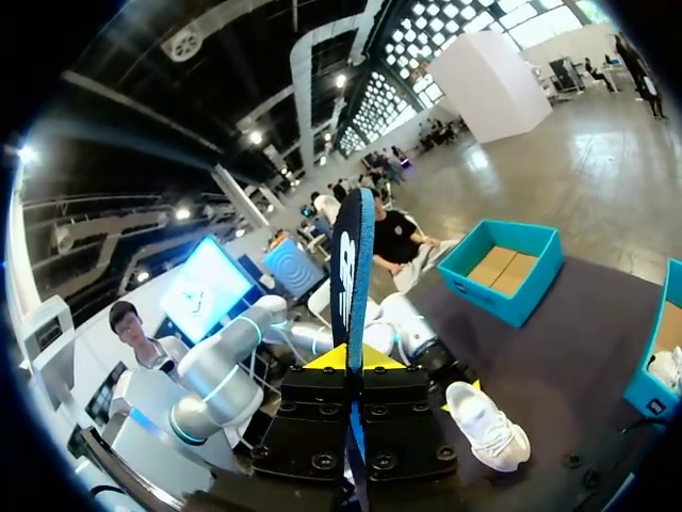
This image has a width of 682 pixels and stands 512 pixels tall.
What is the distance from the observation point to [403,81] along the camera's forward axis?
218.78 inches

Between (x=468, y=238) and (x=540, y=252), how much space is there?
0.998ft

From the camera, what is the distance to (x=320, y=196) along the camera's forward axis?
4265mm

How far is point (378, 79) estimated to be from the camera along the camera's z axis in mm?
5755

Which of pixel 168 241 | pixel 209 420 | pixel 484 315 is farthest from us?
pixel 168 241

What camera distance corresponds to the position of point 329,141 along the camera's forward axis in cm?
724.9

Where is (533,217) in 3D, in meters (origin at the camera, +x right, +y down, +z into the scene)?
(1.926, -0.491, 1.844)

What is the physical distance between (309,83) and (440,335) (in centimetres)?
685.0

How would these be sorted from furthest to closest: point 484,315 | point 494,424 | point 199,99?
point 199,99
point 484,315
point 494,424

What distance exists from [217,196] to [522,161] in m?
8.117

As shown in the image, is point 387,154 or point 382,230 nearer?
point 382,230

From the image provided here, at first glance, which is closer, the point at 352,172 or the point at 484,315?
the point at 484,315

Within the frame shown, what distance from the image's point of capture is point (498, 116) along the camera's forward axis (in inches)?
150.29

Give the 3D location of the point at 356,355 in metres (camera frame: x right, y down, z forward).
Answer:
(0.000, 0.041, 0.092)

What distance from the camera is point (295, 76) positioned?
4.224m

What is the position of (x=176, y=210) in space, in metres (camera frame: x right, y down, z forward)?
(-5.350, -1.536, 4.976)

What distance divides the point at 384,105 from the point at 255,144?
4.545 m

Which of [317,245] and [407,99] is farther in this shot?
[407,99]

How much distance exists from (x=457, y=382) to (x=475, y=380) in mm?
71

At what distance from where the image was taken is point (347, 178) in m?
7.049

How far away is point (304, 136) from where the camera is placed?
271.13 inches

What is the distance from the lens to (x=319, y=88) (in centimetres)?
521.1

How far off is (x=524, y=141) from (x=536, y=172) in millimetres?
1884
